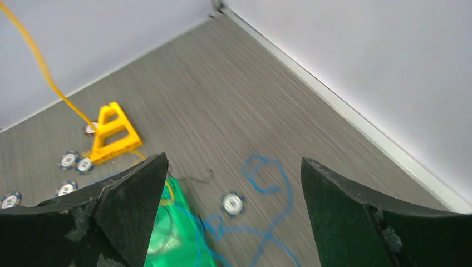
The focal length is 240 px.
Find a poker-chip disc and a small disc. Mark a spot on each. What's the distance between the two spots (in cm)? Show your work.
Poker-chip disc: at (71, 157), depth ≈ 46.9 cm
Small disc: at (71, 184), depth ≈ 43.8 cm
Difference in the image plane ≈ 5.3 cm
Depth difference = 46.9 − 43.8 = 3.1 cm
Distance = √(difference in the image plane² + depth difference²) = √(5.3² + 3.1²) = 6.1 cm
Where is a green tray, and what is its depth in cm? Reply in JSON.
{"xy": [172, 250], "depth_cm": 33.7}
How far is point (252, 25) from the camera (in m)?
0.591
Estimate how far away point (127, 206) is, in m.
0.098
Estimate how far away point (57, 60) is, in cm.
56.7
